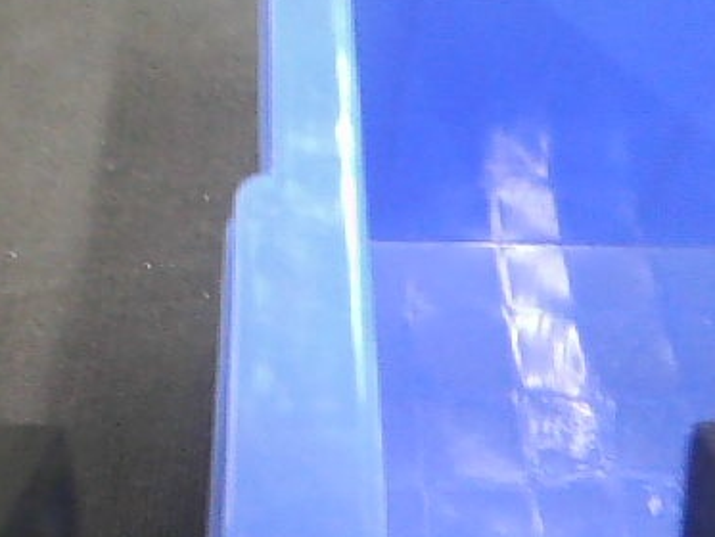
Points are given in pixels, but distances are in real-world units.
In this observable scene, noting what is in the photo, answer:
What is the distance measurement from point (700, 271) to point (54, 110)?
0.891 feet

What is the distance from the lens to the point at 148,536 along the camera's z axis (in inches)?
12.22

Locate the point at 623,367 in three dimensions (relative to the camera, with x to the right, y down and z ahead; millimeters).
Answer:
(96, 35, 344)

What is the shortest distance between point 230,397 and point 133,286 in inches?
8.73

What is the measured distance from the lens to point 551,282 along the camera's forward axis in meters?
0.356

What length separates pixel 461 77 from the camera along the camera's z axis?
11.27 inches

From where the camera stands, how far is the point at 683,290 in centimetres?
36.2

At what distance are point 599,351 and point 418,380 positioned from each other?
0.226 ft

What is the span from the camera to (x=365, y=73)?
28.3cm

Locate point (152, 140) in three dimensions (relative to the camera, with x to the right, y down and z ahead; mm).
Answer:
(-85, -53, 395)

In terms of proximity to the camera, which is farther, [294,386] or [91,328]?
[91,328]

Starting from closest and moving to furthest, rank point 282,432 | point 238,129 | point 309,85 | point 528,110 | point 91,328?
point 282,432 → point 309,85 → point 528,110 → point 91,328 → point 238,129

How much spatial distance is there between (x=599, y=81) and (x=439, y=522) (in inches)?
5.82

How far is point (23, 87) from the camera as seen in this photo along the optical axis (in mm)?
407

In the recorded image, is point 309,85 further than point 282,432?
Yes

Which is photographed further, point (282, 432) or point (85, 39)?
point (85, 39)

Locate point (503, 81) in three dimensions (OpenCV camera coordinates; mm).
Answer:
(45, -57, 288)

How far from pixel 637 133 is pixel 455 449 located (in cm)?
12.1

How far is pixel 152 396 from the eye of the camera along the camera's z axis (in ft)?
1.099

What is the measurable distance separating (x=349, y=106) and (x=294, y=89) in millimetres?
11

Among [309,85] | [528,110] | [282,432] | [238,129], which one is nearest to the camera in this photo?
[282,432]

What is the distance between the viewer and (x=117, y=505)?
0.315 metres

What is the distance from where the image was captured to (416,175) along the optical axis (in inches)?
12.87
